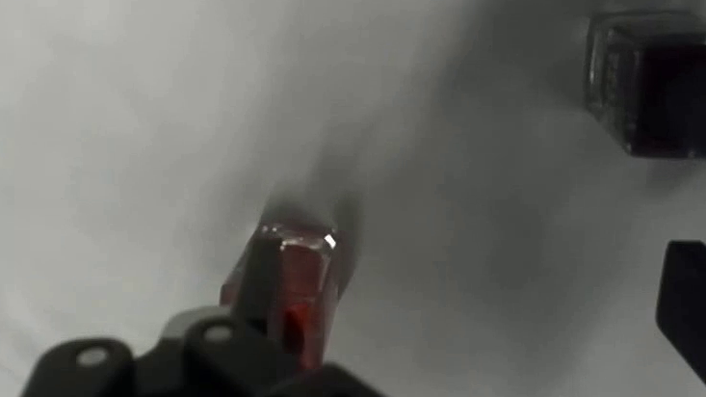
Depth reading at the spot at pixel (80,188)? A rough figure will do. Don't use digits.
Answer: Twenty-two centimetres
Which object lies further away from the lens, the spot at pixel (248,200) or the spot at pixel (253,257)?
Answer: The spot at pixel (248,200)
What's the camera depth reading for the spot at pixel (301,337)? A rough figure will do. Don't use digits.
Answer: Seventeen centimetres
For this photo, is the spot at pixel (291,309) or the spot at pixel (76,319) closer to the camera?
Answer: The spot at pixel (291,309)
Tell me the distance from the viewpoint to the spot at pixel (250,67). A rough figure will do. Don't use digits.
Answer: Twenty centimetres
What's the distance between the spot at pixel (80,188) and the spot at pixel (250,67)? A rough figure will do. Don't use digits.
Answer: Seven centimetres
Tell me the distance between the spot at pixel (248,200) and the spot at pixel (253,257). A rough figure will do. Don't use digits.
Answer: Seven centimetres
